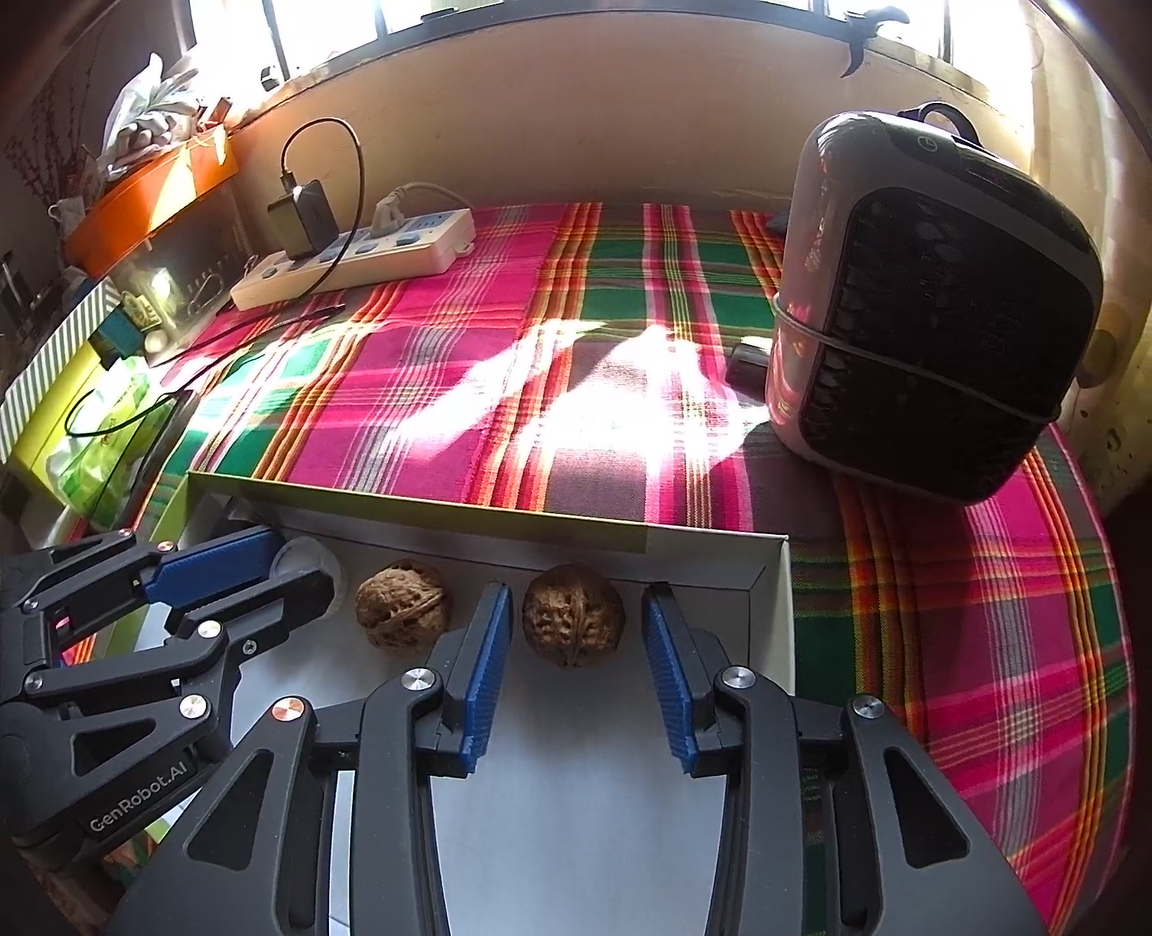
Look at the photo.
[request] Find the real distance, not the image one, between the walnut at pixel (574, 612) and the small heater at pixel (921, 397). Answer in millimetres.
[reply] 123 mm.
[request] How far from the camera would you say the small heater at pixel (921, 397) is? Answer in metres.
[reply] 0.104 m.
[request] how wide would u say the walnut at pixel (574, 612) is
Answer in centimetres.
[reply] 2.8 cm.
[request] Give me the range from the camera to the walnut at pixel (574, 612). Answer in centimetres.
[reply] 11.0 cm.
